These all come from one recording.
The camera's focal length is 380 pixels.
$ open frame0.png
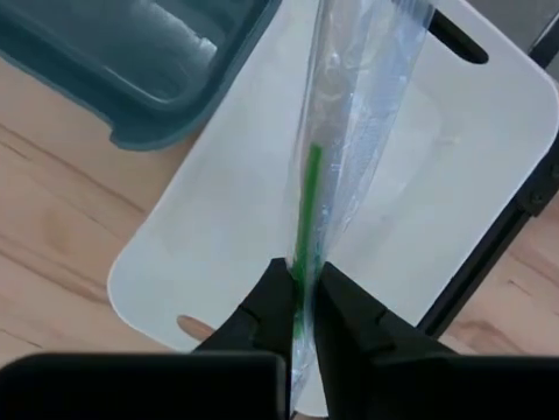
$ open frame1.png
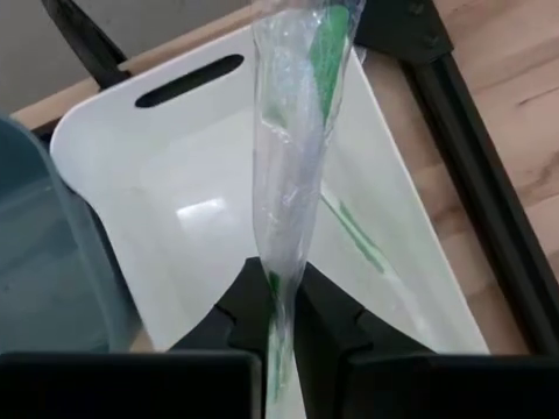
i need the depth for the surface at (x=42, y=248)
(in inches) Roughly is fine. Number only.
9
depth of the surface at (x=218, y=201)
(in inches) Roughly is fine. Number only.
9
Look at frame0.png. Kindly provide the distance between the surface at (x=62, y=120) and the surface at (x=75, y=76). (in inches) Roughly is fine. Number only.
1
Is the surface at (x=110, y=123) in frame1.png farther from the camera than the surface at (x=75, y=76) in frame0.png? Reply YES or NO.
NO
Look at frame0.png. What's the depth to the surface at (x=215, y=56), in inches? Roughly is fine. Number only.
9
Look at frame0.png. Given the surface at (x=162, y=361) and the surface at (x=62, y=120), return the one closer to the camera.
surface at (x=162, y=361)
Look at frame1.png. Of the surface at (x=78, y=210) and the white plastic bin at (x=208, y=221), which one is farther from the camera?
white plastic bin at (x=208, y=221)
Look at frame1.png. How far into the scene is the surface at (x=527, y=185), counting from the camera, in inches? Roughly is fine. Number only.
9
